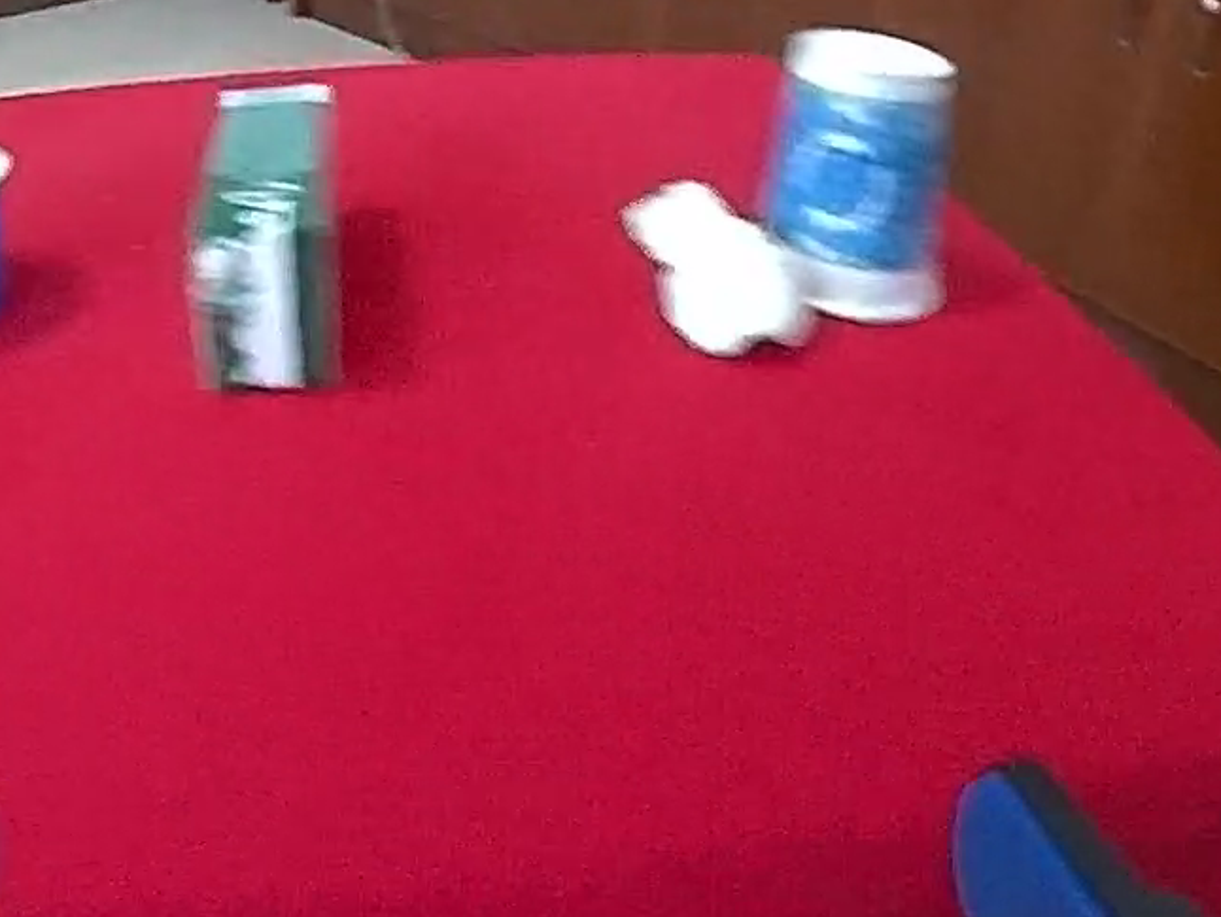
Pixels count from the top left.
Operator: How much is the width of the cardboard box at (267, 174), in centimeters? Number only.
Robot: 4.1
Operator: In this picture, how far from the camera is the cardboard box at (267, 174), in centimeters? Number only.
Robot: 34.5
